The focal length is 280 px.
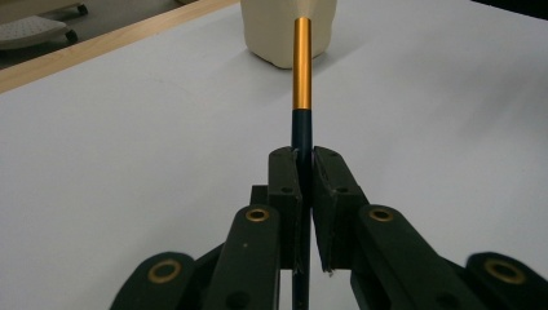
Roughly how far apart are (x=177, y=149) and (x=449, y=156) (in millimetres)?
229

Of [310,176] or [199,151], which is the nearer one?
[310,176]

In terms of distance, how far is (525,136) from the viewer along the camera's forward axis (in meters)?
0.247

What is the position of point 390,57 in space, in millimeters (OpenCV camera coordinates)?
(138, -116, 330)

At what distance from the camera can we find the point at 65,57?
14.46 inches

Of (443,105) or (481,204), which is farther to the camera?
(443,105)

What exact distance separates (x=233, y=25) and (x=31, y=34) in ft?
5.022

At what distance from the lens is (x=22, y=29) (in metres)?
1.351

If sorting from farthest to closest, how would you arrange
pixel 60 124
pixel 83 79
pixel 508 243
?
pixel 83 79 → pixel 60 124 → pixel 508 243

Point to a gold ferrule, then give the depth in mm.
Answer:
(301, 63), 99 mm

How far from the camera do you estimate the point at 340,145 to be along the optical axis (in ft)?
0.792

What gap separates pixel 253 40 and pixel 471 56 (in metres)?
0.256

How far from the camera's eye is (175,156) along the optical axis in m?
0.235

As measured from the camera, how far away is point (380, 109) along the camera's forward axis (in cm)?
27.2

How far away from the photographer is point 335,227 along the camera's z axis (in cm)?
6.7

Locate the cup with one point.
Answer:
(288,32)

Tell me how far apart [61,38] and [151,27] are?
1.528 m

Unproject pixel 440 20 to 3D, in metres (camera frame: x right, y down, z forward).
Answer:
(0.231, -0.189, 0.388)

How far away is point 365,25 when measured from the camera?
1.250 feet
